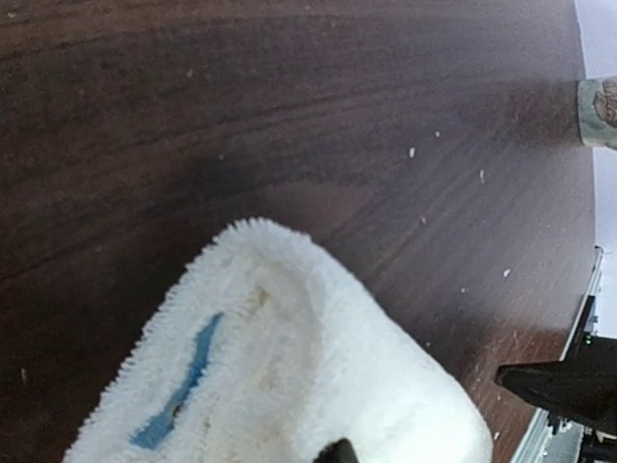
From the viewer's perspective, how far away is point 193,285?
3.56 inches

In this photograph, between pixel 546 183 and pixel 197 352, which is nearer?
pixel 197 352

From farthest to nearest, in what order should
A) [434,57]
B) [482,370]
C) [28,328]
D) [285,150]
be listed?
[482,370] > [434,57] > [285,150] > [28,328]

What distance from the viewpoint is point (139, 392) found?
8.1 centimetres

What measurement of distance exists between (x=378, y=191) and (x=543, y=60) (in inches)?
9.78

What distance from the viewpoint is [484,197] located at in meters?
0.21

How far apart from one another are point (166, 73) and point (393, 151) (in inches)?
3.30

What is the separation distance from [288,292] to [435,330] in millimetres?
109

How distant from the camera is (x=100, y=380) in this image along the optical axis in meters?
0.08

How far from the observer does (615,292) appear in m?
0.58

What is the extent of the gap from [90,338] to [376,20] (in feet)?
0.41

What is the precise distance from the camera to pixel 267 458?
0.07 meters

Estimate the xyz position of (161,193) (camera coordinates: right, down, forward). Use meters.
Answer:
(-0.030, -0.008, 0.087)

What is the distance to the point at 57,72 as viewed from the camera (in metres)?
0.07

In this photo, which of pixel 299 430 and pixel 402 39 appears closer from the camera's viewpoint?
pixel 299 430

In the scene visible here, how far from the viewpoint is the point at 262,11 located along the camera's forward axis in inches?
4.01

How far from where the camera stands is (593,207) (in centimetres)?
49.5

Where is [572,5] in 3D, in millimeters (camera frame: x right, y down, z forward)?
(301, -258, 405)

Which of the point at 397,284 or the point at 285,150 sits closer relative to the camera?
the point at 285,150

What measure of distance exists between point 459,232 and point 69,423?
0.17 m

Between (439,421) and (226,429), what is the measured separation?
0.07 metres

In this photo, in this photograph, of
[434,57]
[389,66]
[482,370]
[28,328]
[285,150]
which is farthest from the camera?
[482,370]

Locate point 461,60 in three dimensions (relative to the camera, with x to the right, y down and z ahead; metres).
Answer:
(0.068, -0.077, 0.183)
